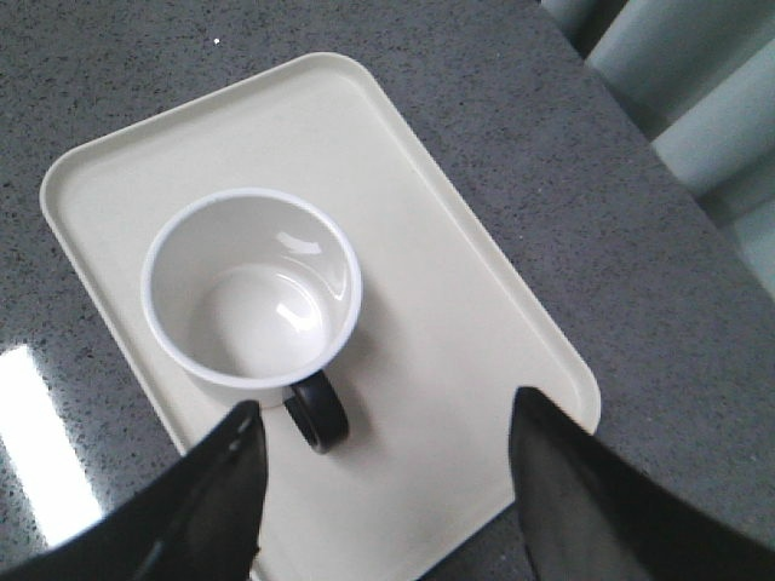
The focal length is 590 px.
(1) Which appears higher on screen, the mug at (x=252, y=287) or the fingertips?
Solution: the mug at (x=252, y=287)
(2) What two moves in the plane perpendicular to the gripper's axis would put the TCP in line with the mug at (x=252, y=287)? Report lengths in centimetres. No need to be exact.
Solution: left 8cm, down 5cm
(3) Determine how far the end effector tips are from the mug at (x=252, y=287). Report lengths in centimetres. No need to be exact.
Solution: about 24cm
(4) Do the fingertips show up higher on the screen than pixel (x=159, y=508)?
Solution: yes
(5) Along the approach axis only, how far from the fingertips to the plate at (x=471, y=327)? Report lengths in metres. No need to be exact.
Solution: about 0.23m
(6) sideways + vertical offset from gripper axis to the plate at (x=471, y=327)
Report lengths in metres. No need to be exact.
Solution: right 0.05m, down 0.08m
